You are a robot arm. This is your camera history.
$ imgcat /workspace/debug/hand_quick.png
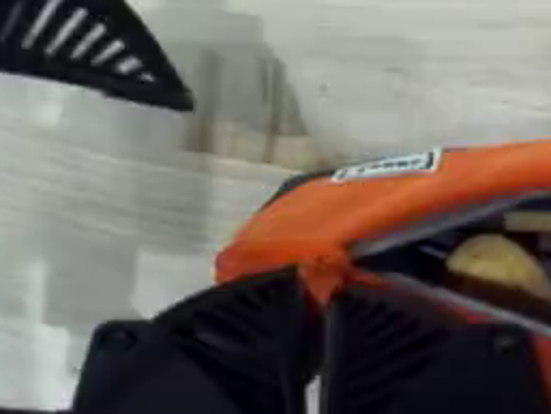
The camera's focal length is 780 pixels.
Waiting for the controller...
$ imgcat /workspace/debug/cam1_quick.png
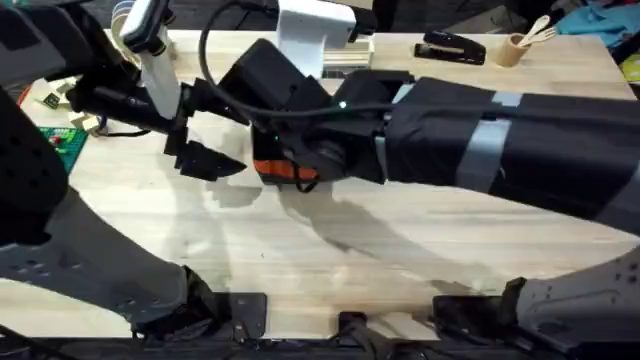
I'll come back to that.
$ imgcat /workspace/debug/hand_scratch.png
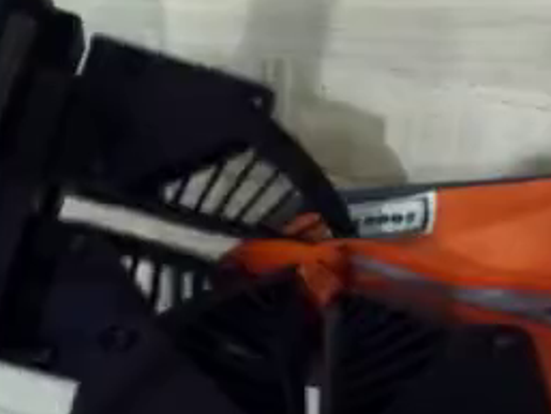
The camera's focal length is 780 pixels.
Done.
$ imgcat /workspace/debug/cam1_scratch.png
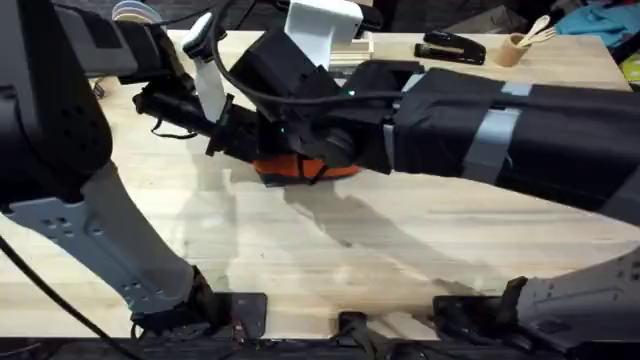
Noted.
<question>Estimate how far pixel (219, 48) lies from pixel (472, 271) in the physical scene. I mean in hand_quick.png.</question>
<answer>The distance is about 18.1 cm.</answer>
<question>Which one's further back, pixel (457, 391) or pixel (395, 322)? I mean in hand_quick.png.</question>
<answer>That's pixel (395, 322).</answer>
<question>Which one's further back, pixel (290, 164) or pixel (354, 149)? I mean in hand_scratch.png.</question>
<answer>Pixel (354, 149) is the more distant one.</answer>
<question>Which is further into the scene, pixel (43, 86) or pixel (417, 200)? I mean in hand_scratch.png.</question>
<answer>Pixel (417, 200) sits farther back.</answer>
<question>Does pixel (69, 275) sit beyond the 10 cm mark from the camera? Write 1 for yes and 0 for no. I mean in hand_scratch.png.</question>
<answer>1</answer>
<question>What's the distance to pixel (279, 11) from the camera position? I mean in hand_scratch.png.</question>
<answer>I'd estimate 34.1 cm.</answer>
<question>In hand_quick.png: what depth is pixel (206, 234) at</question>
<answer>Roughly 34.5 cm.</answer>
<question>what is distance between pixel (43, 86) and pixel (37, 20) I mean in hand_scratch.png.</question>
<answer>Looks like 1.8 cm.</answer>
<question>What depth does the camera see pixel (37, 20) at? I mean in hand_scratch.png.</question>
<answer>It's roughly 19.9 cm from the lens.</answer>
